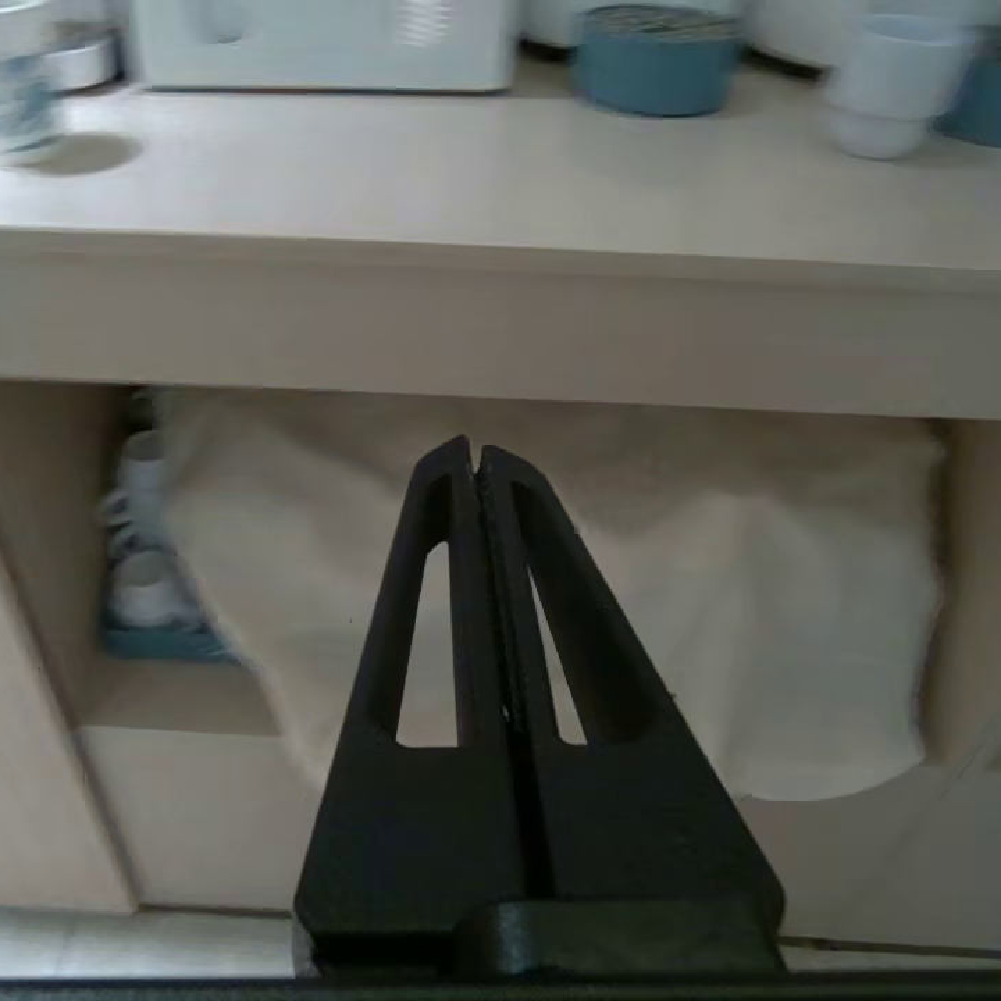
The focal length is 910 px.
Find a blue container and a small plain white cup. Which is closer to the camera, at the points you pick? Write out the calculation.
Blue container: pixel (658, 53), depth ≈ 62.7 cm
Small plain white cup: pixel (900, 74), depth ≈ 55.8 cm
Compare the depths: 55.8 < 62.7
Answer: small plain white cup
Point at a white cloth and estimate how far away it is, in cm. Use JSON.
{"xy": [751, 516], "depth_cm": 75.7}
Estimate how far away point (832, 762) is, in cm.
81.0
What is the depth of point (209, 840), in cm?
95.9
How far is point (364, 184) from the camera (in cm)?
54.6
